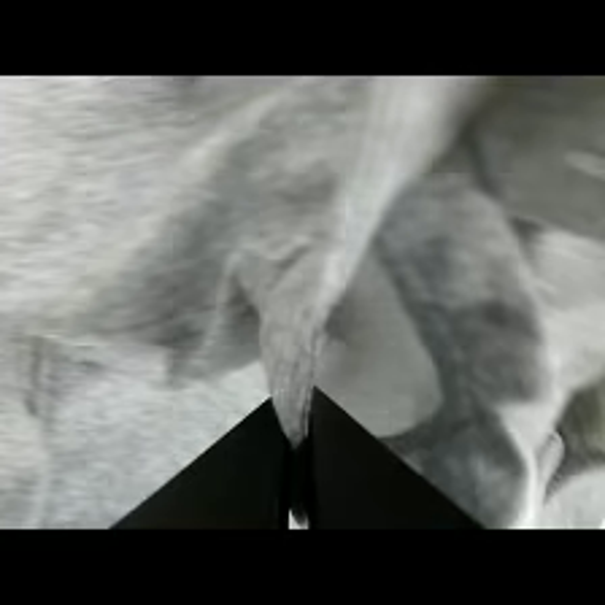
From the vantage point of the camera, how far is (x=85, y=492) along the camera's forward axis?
0.279 metres

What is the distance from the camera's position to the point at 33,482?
255mm

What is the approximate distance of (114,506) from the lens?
0.948 ft

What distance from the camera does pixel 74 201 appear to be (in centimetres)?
25.3

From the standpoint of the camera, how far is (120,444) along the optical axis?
28.1 cm

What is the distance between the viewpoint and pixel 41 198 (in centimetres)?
24.9

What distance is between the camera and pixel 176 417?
11.37 inches

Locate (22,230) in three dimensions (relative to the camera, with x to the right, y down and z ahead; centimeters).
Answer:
(-9.9, -3.1, 24.7)

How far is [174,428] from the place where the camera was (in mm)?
289

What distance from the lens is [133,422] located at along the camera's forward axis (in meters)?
0.281

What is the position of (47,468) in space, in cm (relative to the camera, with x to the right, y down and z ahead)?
(-9.4, 6.3, 26.1)
